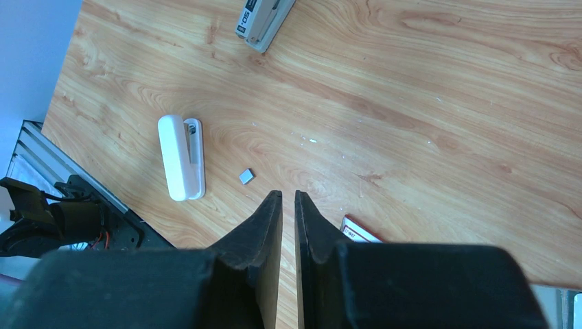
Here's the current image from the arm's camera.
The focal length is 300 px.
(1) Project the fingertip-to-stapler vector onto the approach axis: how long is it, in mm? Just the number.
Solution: 255
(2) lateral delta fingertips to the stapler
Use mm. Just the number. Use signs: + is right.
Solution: -22
